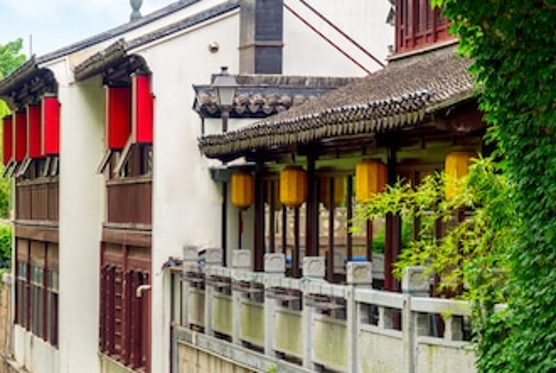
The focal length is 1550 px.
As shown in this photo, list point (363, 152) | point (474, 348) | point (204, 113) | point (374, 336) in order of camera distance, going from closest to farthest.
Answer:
point (474, 348)
point (374, 336)
point (363, 152)
point (204, 113)

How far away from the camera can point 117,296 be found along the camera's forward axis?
2267 cm

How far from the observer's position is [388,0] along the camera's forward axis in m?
22.5

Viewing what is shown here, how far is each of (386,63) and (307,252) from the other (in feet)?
13.5

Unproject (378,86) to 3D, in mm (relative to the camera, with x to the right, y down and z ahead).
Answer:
(1122, -1113, 17348)

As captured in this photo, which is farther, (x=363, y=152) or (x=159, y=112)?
(x=159, y=112)

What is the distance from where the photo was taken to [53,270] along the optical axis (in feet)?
85.7

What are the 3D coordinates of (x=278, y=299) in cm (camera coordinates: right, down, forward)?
(1, 107, 1464)

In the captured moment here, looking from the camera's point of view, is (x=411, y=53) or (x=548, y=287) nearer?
(x=548, y=287)

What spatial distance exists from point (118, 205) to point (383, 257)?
288 inches

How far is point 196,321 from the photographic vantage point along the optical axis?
1834 cm

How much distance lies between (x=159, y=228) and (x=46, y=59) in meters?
5.84

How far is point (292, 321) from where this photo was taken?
14.0 meters

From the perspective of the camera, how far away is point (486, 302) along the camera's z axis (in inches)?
370

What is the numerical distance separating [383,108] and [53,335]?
13.7m

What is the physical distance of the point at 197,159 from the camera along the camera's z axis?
2013 cm

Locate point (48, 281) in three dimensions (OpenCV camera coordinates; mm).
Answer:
(-3952, 1624, 26763)

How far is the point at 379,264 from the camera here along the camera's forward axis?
53.9ft

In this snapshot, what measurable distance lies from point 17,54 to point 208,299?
188ft

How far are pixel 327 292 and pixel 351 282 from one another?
0.62m

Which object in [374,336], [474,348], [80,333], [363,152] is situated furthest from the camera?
[80,333]

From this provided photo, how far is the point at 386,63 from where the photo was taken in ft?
68.5

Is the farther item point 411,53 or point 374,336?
point 411,53
